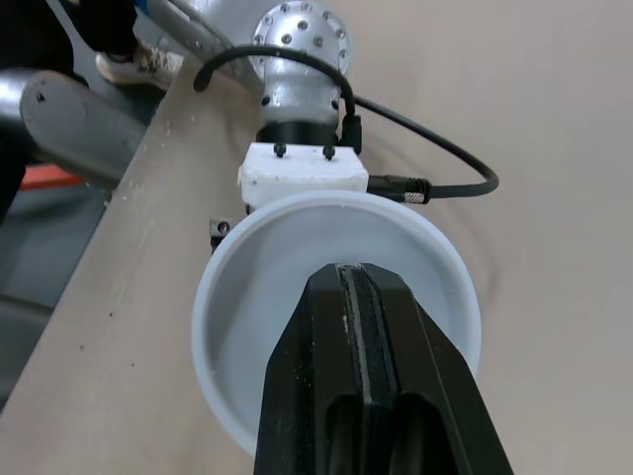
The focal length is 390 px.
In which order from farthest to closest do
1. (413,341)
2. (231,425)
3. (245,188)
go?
(245,188), (231,425), (413,341)

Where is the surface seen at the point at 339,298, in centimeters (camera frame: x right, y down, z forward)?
(0.4, 1.1, 7.1)

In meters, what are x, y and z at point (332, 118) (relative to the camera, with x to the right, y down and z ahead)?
(0.007, -0.065, 0.211)

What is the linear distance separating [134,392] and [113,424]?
0.057ft

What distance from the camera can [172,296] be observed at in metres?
0.217

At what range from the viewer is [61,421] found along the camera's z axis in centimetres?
19.1

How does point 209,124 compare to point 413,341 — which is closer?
point 413,341

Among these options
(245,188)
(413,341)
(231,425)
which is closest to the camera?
(413,341)

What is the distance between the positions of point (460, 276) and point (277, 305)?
0.156 feet

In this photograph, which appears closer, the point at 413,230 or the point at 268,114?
the point at 413,230

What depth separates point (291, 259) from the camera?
4.14 inches

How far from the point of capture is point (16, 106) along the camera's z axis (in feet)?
1.107

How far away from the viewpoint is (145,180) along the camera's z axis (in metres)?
0.236

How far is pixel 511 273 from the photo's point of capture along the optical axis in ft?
0.827

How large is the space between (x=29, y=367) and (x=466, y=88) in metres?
0.332

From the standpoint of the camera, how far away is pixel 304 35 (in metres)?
0.207

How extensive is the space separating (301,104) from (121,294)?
14.4 cm

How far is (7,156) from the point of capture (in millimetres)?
351

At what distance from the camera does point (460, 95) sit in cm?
28.7

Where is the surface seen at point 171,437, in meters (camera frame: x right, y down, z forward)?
(-0.076, 0.103, 0.196)

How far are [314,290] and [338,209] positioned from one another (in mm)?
31

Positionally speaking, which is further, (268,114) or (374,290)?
(268,114)

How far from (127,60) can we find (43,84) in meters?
0.783
